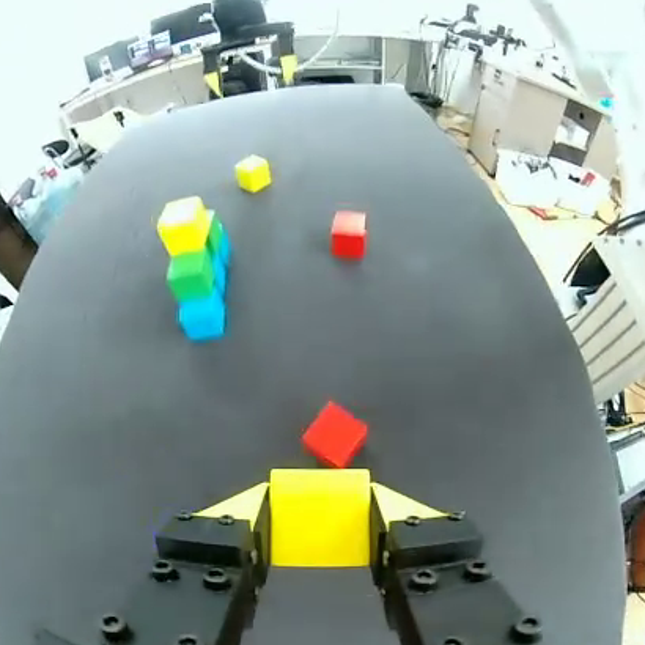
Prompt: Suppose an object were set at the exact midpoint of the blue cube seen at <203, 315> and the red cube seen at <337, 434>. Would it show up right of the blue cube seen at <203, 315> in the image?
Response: yes

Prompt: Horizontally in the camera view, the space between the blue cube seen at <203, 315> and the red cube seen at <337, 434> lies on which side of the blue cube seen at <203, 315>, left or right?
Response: right

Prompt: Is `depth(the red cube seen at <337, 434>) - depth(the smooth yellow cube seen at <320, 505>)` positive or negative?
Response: positive

